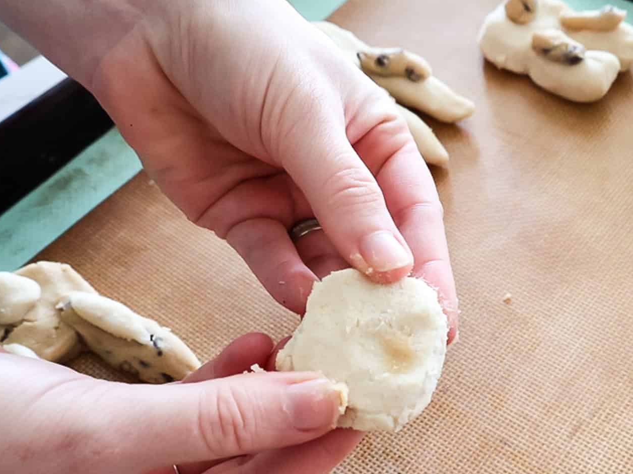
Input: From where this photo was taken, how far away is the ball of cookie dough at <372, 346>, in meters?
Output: 0.311
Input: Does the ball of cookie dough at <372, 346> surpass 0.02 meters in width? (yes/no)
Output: Yes
